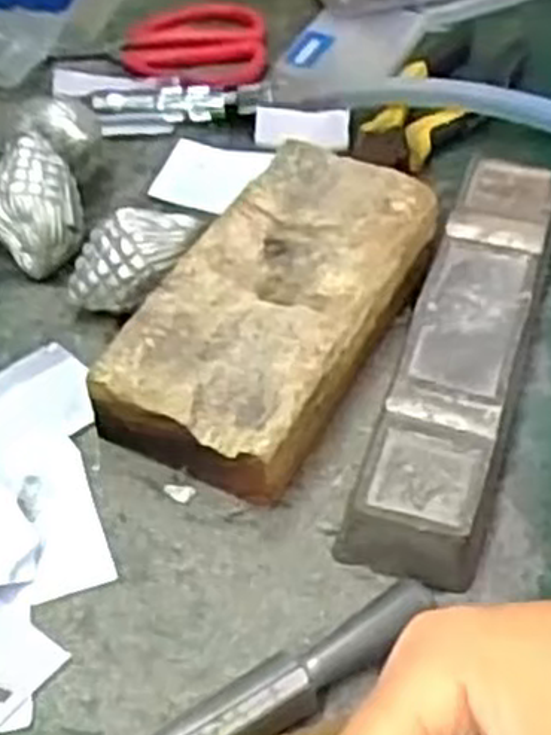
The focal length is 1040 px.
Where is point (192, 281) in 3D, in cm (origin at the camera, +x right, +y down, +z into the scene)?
(-3.6, -3.7, 46.8)

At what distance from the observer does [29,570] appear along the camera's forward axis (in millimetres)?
407

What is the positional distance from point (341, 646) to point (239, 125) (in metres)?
0.35

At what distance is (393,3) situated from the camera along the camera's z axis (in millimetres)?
687

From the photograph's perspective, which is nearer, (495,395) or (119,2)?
(495,395)

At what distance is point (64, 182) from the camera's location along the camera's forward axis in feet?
1.76

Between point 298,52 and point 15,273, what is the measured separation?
0.24 m

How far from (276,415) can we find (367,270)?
0.300ft

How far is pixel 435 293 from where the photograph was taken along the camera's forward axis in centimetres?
48.2

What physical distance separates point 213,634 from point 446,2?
0.47 m

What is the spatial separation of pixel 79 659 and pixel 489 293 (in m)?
0.24

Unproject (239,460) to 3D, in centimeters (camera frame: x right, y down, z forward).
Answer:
(-1.4, 3.7, 41.3)

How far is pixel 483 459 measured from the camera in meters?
0.42

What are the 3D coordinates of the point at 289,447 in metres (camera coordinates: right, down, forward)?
(0.006, 0.033, 0.424)

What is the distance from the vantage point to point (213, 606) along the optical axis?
40.1 centimetres

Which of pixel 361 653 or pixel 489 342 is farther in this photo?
pixel 489 342

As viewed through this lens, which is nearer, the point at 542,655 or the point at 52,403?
the point at 542,655

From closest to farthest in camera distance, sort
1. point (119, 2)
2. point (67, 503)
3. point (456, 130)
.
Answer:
point (67, 503), point (456, 130), point (119, 2)

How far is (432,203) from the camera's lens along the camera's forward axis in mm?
504

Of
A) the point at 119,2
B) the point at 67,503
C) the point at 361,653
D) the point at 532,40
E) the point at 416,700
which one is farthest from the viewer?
the point at 119,2

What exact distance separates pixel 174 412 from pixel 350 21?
35.7cm

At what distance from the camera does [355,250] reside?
48.1 cm

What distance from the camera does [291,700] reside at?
1.149 ft
